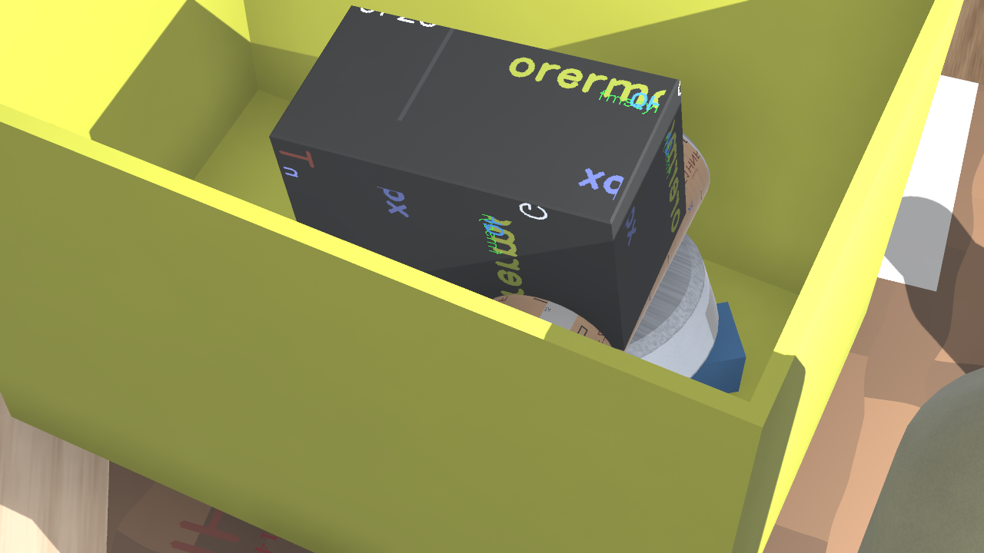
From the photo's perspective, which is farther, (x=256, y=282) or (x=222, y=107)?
(x=222, y=107)

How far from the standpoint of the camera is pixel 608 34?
2.267 ft

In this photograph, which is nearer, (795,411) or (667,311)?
(795,411)

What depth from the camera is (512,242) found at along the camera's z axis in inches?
24.00

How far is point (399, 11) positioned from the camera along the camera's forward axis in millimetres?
738

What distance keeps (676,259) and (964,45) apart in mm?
1469

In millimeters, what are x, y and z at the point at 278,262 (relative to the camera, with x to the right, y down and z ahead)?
(-63, -4, 532)

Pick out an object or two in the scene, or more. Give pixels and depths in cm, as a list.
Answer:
- box (490, 163): 59.9 cm

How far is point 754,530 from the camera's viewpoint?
60.8cm

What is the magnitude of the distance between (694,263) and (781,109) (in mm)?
68

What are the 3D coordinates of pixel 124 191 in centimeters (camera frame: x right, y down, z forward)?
(-11.1, -2.6, 54.1)

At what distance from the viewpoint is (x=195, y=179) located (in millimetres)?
802

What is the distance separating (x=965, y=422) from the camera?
441 millimetres

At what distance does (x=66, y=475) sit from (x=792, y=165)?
315 mm

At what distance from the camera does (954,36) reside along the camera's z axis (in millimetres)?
2073

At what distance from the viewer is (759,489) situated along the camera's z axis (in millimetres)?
556

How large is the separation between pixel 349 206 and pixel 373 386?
0.296ft
